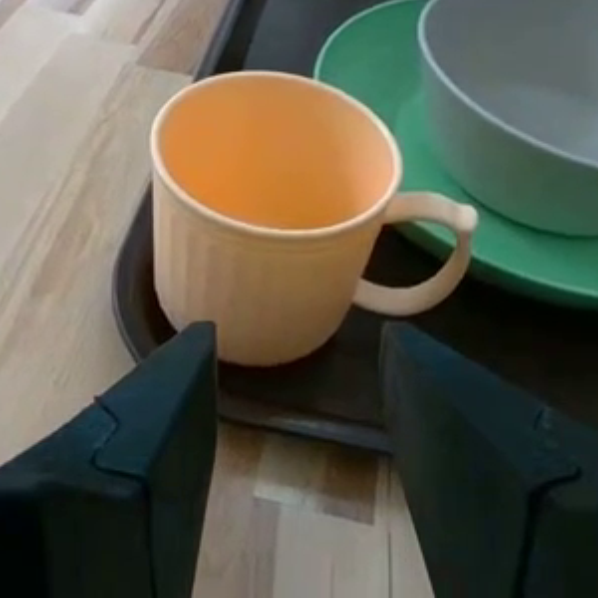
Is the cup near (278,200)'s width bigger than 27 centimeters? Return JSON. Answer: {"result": false}
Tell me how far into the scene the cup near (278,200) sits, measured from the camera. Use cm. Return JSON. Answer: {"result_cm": 27.9}
